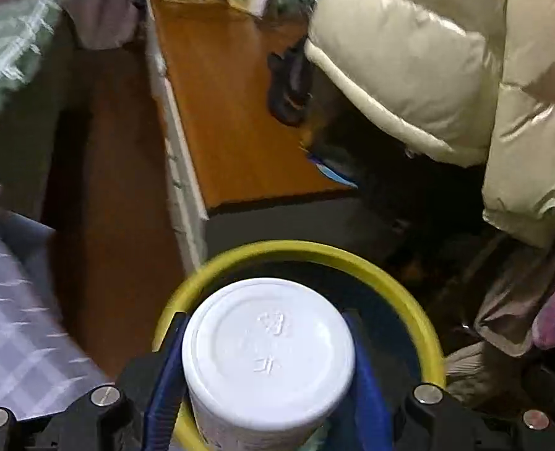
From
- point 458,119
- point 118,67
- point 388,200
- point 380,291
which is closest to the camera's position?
point 458,119

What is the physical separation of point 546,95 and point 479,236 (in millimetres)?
299

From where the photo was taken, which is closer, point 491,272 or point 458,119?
point 458,119

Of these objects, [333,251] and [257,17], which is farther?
[257,17]

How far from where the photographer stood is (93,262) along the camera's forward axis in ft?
3.918

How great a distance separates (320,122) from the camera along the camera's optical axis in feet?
2.050

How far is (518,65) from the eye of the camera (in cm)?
22.9

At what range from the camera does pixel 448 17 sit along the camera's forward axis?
0.838 ft

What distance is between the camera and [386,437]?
0.067 m

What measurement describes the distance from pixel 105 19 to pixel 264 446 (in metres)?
2.828

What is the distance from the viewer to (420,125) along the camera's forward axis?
12.91 inches

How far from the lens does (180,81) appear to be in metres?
0.849

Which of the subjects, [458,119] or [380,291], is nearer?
[458,119]

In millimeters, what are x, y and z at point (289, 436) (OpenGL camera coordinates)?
(4, -55, -89)

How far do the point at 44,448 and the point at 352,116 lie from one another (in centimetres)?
58.1

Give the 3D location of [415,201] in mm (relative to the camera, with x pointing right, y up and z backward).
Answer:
(163, 28, -429)

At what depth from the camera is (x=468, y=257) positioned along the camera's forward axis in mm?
515

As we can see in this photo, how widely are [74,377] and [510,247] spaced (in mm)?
498

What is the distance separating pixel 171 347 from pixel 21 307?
0.200 metres

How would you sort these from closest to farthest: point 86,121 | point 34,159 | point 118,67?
point 34,159 < point 86,121 < point 118,67

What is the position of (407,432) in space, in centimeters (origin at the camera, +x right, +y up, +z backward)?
(2.7, -4.2, -6.7)

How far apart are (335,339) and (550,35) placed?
27.4 centimetres

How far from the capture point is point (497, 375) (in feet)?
1.405
